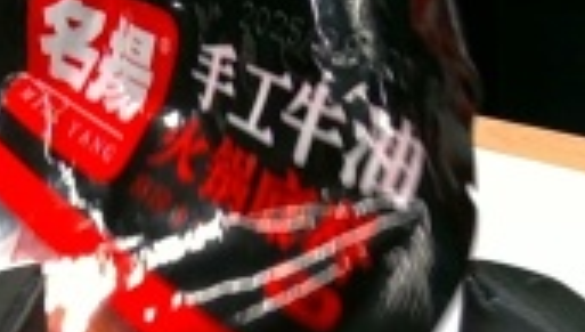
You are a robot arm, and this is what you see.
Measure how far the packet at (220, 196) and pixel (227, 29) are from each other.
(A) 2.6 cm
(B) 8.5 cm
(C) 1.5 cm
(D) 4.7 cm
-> A
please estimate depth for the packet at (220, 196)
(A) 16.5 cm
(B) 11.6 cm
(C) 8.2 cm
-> B
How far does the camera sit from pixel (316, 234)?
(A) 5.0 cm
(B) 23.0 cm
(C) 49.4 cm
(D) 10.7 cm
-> D
